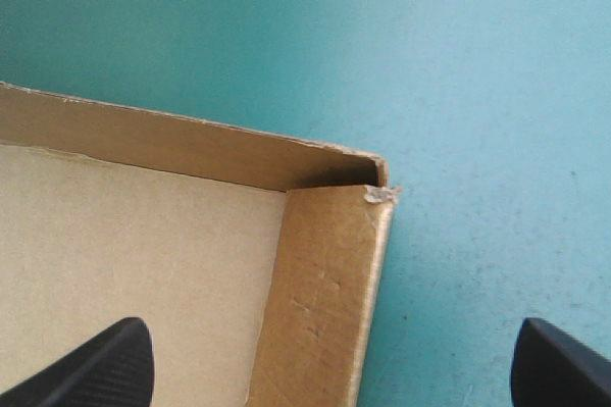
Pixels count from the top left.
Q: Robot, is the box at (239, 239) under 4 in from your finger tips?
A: No.
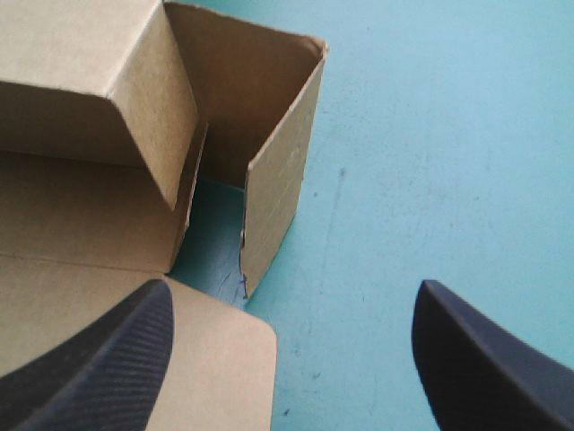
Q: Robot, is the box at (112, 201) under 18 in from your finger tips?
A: Yes.
